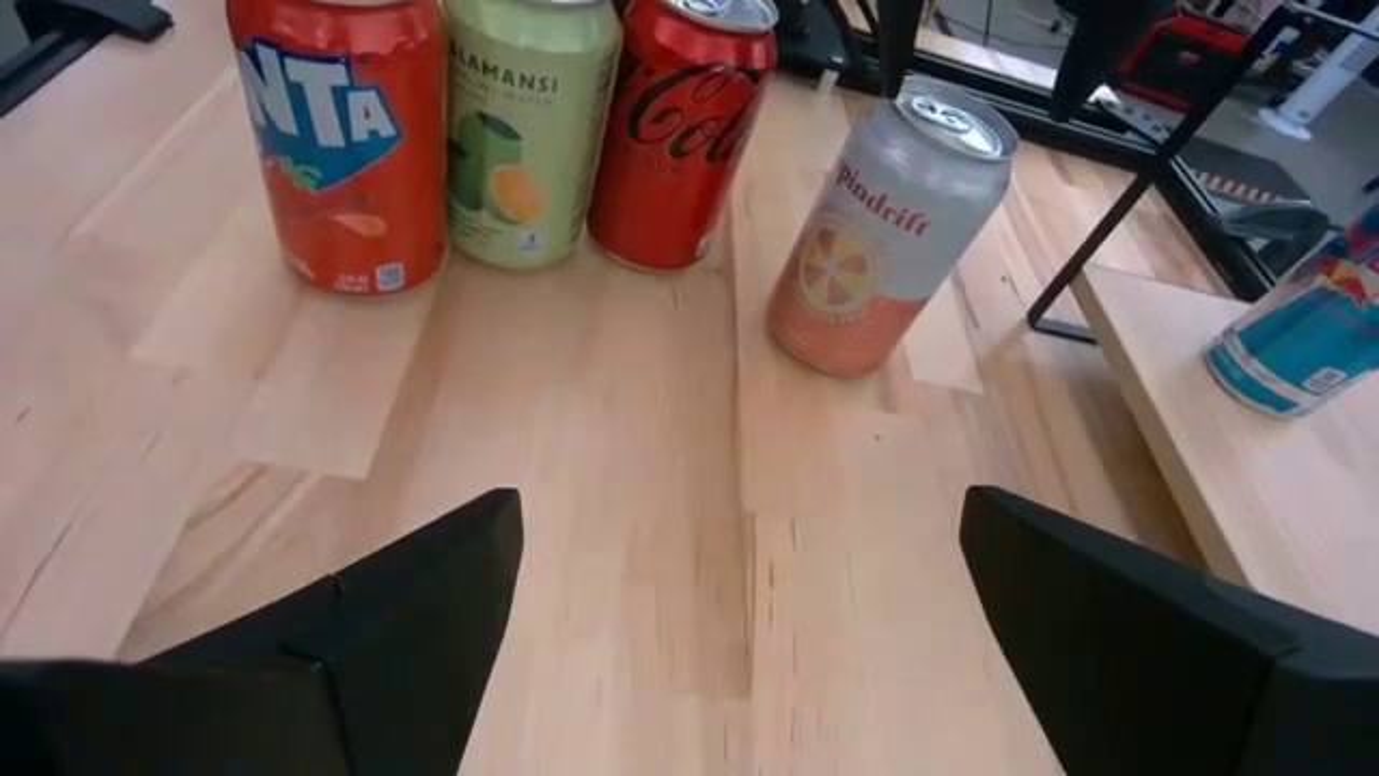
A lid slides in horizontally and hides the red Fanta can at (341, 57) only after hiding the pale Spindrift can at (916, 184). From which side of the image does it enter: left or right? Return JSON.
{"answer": "right"}
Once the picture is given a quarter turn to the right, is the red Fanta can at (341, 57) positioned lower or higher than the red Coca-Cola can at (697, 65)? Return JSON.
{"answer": "higher"}
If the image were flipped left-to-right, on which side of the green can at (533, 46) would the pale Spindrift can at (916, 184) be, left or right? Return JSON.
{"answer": "left"}
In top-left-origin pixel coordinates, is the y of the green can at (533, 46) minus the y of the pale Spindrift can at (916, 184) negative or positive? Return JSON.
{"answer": "negative"}
